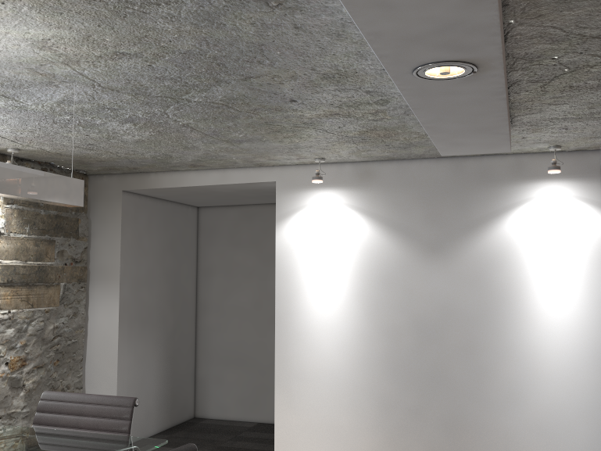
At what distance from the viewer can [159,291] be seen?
19.7ft

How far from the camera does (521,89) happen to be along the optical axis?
9.84 ft

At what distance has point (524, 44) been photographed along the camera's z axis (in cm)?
242

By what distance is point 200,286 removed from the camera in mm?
6678

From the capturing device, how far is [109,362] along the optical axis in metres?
5.37

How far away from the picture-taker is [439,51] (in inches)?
81.4

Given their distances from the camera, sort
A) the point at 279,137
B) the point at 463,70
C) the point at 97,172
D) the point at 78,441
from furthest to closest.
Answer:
1. the point at 97,172
2. the point at 279,137
3. the point at 78,441
4. the point at 463,70

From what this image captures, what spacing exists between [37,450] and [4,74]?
147 centimetres

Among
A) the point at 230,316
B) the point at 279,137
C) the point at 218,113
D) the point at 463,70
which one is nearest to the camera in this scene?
the point at 463,70

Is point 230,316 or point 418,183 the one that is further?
point 230,316

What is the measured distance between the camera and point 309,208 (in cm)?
497

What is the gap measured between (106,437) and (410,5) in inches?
78.4

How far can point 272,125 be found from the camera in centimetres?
371

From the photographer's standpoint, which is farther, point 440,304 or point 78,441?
point 440,304

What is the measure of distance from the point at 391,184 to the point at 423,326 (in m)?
0.98

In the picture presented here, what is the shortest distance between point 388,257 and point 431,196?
509 millimetres

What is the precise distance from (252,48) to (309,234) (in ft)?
8.57

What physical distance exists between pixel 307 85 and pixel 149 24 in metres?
0.89

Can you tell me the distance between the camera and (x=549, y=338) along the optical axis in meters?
4.43

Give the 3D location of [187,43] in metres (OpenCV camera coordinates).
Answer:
(-0.39, -0.63, 2.39)

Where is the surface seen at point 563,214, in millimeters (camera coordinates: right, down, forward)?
(1676, -70, 4457)

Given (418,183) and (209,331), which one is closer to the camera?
(418,183)

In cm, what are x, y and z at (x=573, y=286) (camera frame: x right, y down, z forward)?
(171, 38, 441)
